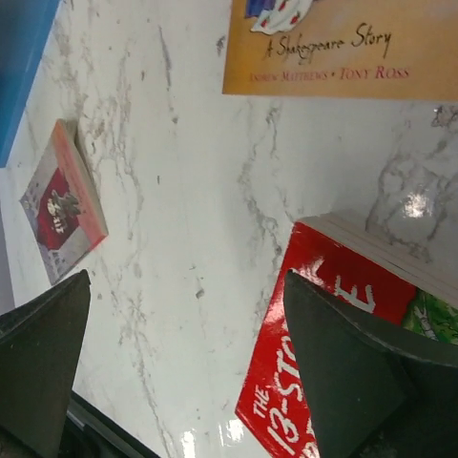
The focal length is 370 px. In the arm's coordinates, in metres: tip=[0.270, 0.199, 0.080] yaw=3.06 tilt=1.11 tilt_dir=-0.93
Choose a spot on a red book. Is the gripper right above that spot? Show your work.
Red book: at (272, 409)
Spot straight below the gripper: (293, 259)
Offset right in the image ~ 0.001 m
Offset up in the image ~ -0.076 m
Image right, in the arm's axes = (cos(yaw), sin(yaw)) = (cos(3.06), sin(3.06)) = (-0.997, 0.082)
Image up, in the arm's axes = (-sin(yaw), cos(yaw)) = (-0.082, -0.997)
Move = offset right * image right + offset up * image up = 0.001 * (-0.997, 0.082) + (-0.076) * (-0.082, -0.997) = (0.005, 0.076) m
Goal = tip + move = (0.270, 0.199) + (0.005, 0.076) = (0.275, 0.275) m
Length of the move = sqrt(0.005**2 + 0.076**2) = 0.076 m
Lined up (within 0.02 m)? 0.076 >= 0.02, so no
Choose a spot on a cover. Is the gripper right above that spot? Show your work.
Cover: at (60, 202)
Spot straight below the gripper: (293, 259)
Offset right in the image ~ -0.304 m
Offset up in the image ~ 0.018 m
Image right, in the arm's axes = (cos(yaw), sin(yaw)) = (cos(3.06), sin(3.06)) = (-0.997, 0.082)
Image up, in the arm's axes = (-sin(yaw), cos(yaw)) = (-0.082, -0.997)
Move = offset right * image right + offset up * image up = -0.304 * (-0.997, 0.082) + 0.018 * (-0.082, -0.997) = (0.302, -0.043) m
Goal = tip + move = (0.270, 0.199) + (0.302, -0.043) = (0.572, 0.156) m
Length of the move = sqrt(0.302**2 + (-0.043)**2) = 0.305 m
Lined up (within 0.02 m)? 0.305 >= 0.02, so no
